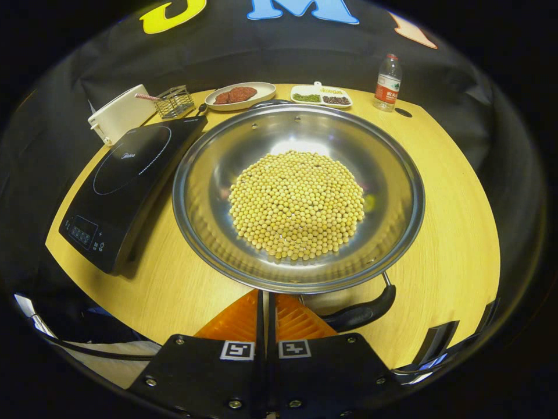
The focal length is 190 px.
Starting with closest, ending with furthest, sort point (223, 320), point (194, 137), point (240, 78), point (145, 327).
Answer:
1. point (223, 320)
2. point (145, 327)
3. point (194, 137)
4. point (240, 78)

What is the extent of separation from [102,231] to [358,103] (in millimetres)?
661

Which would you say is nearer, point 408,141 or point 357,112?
point 408,141

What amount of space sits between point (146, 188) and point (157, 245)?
96mm

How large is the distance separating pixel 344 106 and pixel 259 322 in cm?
49.0

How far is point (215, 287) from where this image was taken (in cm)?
18.9

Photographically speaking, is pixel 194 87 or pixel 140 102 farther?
pixel 194 87

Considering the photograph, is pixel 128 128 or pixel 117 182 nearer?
pixel 117 182

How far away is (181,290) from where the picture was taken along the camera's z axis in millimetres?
186

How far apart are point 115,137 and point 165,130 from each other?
266 millimetres

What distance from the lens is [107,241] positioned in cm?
16.6

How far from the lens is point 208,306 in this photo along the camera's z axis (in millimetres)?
175

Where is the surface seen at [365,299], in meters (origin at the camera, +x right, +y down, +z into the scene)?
(0.097, 0.111, 0.167)

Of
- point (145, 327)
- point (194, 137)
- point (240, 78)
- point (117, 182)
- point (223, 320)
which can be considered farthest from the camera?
point (240, 78)

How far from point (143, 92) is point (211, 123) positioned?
35.5 centimetres

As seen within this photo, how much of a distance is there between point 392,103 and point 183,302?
65.2 cm

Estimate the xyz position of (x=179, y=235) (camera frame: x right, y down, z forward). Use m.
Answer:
(-0.137, 0.041, 0.229)

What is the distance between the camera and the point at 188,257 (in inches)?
8.32

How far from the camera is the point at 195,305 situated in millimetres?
176

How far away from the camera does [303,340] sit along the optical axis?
66mm

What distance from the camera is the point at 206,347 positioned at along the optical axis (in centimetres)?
5.6

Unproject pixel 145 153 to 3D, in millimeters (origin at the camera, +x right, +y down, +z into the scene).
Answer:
(-244, -121, 265)

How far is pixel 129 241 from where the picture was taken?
0.590 feet
